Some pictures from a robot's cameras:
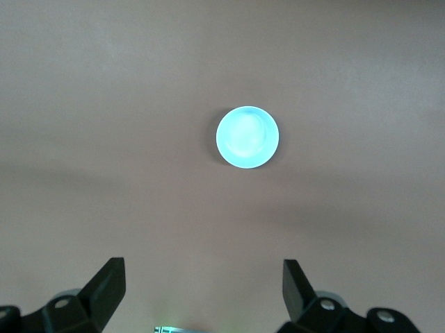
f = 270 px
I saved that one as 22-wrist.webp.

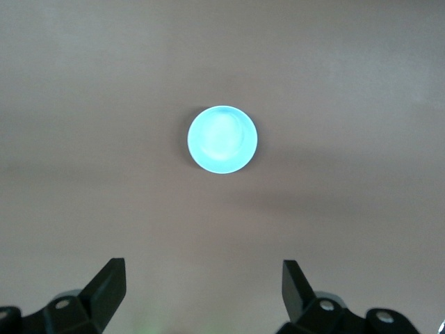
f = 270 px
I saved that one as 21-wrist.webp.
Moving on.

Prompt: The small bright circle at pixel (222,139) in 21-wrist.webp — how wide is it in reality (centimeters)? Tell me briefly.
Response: Around 12.4 cm across.

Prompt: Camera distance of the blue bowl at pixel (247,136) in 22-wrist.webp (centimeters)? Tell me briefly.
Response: Somewhere near 55.4 cm.

